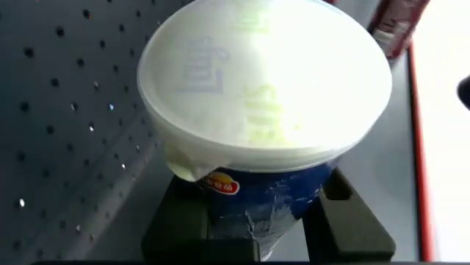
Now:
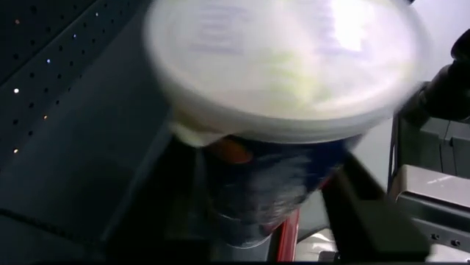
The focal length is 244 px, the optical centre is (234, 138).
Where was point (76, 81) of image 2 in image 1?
[149, 149]
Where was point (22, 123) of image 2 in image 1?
[98, 206]
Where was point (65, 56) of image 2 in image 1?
[142, 124]
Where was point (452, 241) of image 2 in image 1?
out of view
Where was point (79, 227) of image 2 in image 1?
out of view
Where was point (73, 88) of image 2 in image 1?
[148, 158]
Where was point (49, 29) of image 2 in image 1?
[131, 99]
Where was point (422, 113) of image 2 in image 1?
out of view
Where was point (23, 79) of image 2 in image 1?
[104, 159]
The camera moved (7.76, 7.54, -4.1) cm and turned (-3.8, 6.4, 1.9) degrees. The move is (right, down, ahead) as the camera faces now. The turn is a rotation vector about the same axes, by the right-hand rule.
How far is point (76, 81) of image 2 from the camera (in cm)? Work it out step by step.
Same point in image 1: (149, 149)
Lens distortion: small
Corrected for the turn = (149, 149) rotated by (3.8, -6.4, -1.9) degrees = (117, 136)
Parallax in y = 136 − 81 = 55 px
Pixels from centre = 136 − 138 = -2 px
Depth = (focal length × move down − pixels from centre × move ahead) / parallax = (244 × 7.54 − (-2) × (-4.1)) / 55 = (1839.76 − 8.2) / 55 = 1831.56 / 55 = 33.3 cm
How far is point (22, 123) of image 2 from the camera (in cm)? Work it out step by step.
Same point in image 1: (98, 206)
Lens distortion: small
Corrected for the turn = (98, 206) rotated by (3.8, -6.4, -1.9) degrees = (65, 198)
Parallax in y = 198 − 123 = 75 px
Pixels from centre = 198 − 138 = 60 px
Depth = (focal length × move down − pixels from centre × move ahead) / parallax = (244 × 7.54 − 60 × (-4.1)) / 75 = (1839.76 − (-246)) / 75 = 2085.76 / 75 = 27.8 cm
